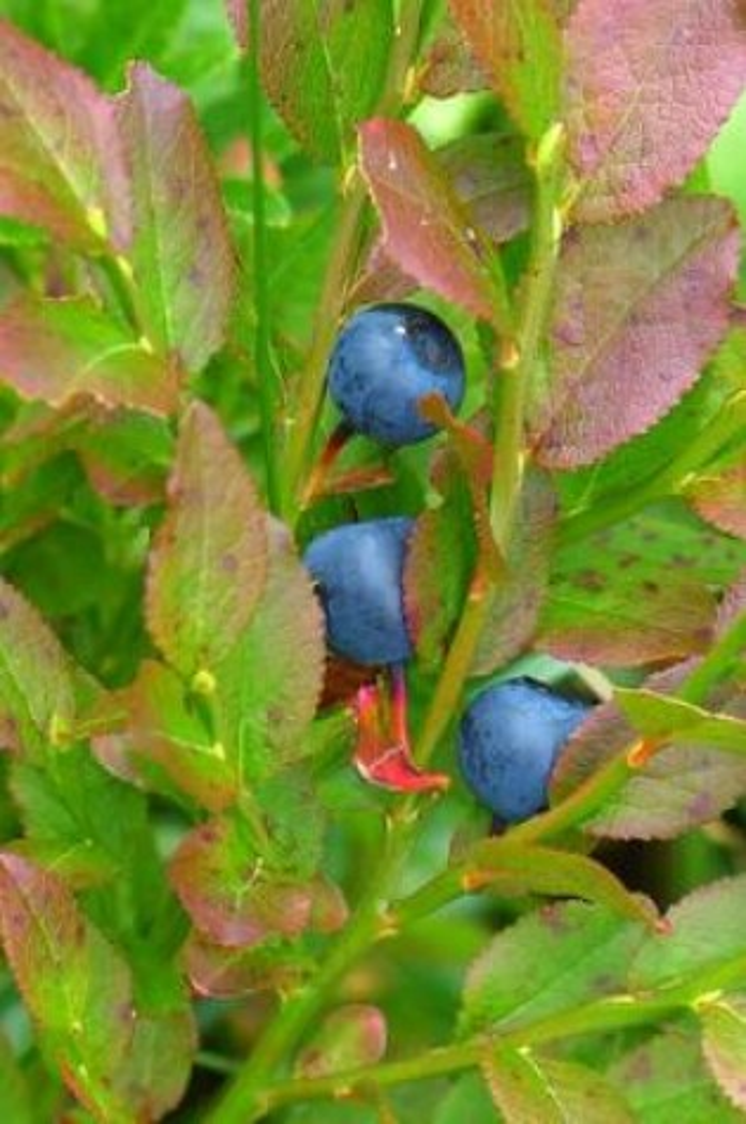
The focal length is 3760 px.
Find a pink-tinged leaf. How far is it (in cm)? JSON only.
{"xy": [176, 223], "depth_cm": 20.8}
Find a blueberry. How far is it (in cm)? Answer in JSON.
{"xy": [515, 744], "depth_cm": 21.3}
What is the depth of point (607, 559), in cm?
22.4
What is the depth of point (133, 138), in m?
0.207
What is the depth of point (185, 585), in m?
0.196
